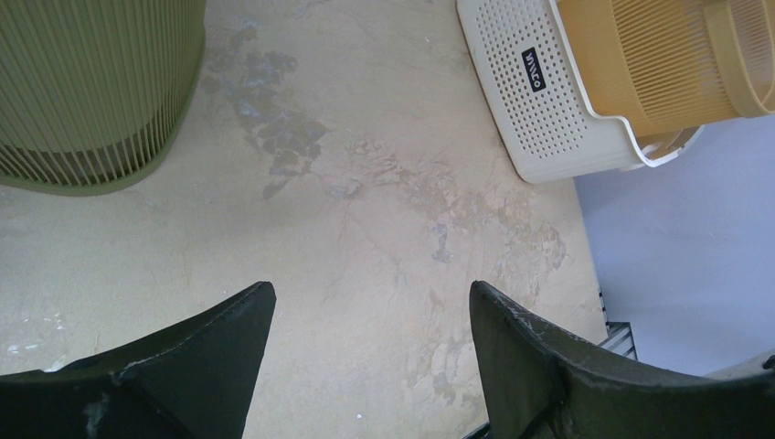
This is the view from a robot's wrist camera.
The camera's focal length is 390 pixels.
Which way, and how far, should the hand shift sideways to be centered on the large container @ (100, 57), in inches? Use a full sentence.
For the fingers to line up with the large container @ (100, 57), the hand should shift 5.0 in to the left.

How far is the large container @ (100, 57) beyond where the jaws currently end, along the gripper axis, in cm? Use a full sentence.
Counting only the direction the gripper points, the large container @ (100, 57) is ahead of the jaw tips by 9.7 cm.

